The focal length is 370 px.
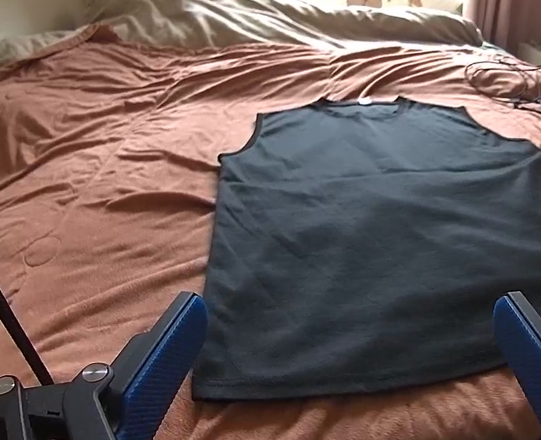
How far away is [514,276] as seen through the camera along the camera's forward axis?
289mm

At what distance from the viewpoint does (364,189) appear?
1.436ft

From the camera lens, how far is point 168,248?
0.390m

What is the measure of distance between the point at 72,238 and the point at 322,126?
43.3 centimetres

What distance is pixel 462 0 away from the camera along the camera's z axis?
1436mm

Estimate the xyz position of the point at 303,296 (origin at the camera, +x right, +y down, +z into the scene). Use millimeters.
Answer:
(27, 66, 313)

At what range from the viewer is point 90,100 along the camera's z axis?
756mm

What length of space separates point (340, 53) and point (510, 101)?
0.461 metres

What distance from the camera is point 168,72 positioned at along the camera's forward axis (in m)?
0.881

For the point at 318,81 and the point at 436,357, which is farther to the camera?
the point at 318,81

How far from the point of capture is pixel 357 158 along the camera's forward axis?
20.01 inches

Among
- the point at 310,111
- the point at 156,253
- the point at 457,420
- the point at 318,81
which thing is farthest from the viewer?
the point at 318,81

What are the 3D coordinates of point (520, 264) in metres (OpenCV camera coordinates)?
(0.240, 0.049, 0.299)

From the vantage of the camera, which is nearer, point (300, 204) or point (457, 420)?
point (457, 420)

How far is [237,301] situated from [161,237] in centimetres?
14.0

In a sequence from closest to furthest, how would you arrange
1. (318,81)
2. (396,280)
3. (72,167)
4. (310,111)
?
(396,280)
(72,167)
(310,111)
(318,81)

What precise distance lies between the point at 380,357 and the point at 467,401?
75 millimetres

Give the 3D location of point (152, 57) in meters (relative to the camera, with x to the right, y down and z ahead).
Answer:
(-0.367, -0.459, 0.971)

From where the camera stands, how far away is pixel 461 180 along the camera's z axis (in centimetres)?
43.8

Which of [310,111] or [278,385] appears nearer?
[278,385]

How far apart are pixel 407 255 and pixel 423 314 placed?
0.074 meters

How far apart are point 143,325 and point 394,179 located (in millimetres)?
343

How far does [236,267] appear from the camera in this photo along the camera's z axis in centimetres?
35.1
